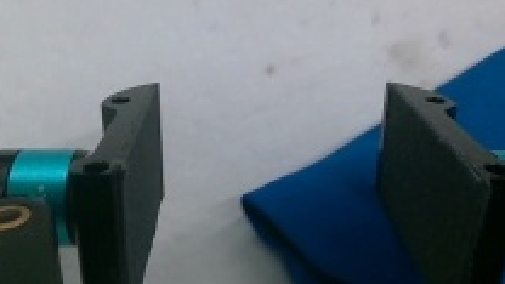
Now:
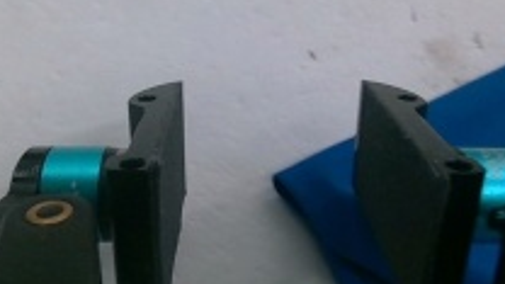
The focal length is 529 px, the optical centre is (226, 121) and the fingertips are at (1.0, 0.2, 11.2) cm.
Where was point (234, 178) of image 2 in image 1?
[192, 206]
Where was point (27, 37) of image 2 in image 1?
out of view
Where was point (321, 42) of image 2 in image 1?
[279, 56]
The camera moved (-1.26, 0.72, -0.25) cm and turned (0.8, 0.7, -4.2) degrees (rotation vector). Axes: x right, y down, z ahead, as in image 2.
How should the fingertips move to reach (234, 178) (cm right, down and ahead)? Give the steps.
In image 1: (192, 206)
Lens distortion: small
Corrected for the turn = (192, 206) rotated by (-0.8, -0.7, 4.2) degrees = (179, 211)
Parallax in x = 179 - 234 = -55 px
Pixels from centre = 179 - 226 = -47 px
Depth = (focal length * move right - pixels from centre * move ahead) / parallax = (529 * (-1.26) - (-47) * (-0.25)) / (-55) = (-666.54 - 11.75) / (-55) = -678.29 / (-55) = 12.3 cm
Right of the camera = (x - centre x) * depth / focal length = (234 - 226) * 12.3 / 529 = 0.2 cm
Down from the camera = (y - centre y) * depth / focal length = (178 - 121) * 12.3 / 529 = 1.3 cm
Offset = (right, down, depth) - fingertips = (0.2, 1.3, 12.3) - (1.0, 0.2, 11.2) = (-0.8, 1.1, 1.1) cm
Between the fingers? maybe
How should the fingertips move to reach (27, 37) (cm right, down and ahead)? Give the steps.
In image 1: out of view, so can't triangulate
Depth by eye ~ 12.9 cm
Right of the camera = (x - centre x) * depth / focal length = (27 - 226) * 12.9 / 529 = -4.9 cm
Down from the camera = (y - centre y) * depth / focal length = (37 - 121) * 12.9 / 529 = -2.0 cm
Offset = (right, down, depth) - fingertips = (-4.9, -2.0, 12.9) - (1.0, 0.2, 11.2) = (-5.9, -2.2, 1.7) cm
Between the fingers? no
